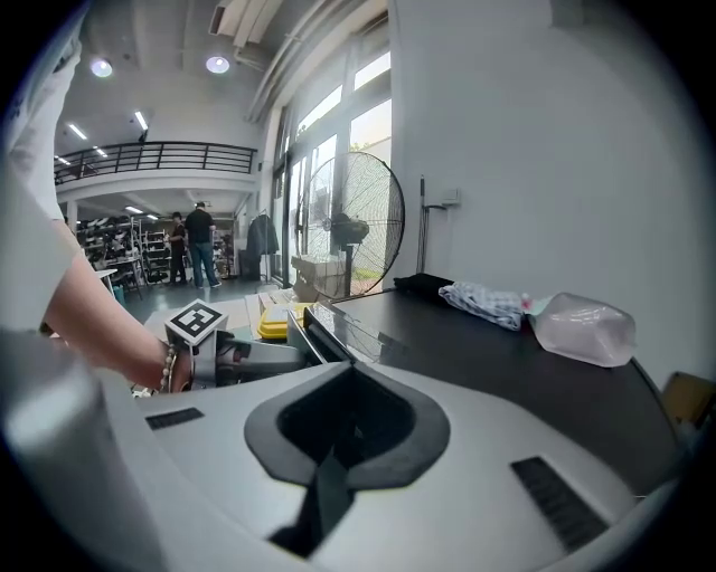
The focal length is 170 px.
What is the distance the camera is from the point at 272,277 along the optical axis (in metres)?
4.065

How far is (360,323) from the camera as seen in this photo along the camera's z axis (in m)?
0.271

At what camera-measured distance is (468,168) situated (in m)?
0.629

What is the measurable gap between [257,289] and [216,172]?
3.823 m

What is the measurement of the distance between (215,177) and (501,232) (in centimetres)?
606.4

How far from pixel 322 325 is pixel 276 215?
13.743 feet

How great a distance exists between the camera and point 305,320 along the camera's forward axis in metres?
0.325

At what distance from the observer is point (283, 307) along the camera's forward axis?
1.033 meters

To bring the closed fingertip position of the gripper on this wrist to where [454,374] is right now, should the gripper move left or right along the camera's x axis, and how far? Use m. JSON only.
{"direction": "right", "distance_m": 0.113}

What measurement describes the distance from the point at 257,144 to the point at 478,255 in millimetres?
6282

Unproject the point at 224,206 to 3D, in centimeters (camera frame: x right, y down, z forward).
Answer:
(-421.5, -239.6, 442.3)

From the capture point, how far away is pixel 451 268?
77.1 cm

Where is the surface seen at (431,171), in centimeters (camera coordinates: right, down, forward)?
(41.3, -58.2, 76.7)

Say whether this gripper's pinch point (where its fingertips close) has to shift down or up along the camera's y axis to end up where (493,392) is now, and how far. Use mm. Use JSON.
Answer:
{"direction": "down", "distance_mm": 58}

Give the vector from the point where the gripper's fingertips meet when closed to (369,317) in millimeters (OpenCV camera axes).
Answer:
(34, 14, 186)

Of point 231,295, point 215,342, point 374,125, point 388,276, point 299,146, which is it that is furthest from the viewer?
point 231,295

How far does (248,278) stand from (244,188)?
274.9 centimetres

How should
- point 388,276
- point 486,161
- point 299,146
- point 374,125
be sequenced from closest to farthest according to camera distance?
1. point 486,161
2. point 388,276
3. point 374,125
4. point 299,146

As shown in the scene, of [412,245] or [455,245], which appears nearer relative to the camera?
[455,245]

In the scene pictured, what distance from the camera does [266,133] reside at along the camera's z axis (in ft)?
11.027

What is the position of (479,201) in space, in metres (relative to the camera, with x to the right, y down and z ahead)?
(0.572, -0.358, 0.627)

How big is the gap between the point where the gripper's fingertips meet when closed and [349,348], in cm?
10.2

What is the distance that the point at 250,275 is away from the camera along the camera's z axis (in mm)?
4066

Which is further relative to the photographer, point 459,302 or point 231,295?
point 231,295

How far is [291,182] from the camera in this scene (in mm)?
3043

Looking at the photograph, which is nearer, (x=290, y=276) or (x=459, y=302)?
(x=459, y=302)

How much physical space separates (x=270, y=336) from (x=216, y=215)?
230.91 inches
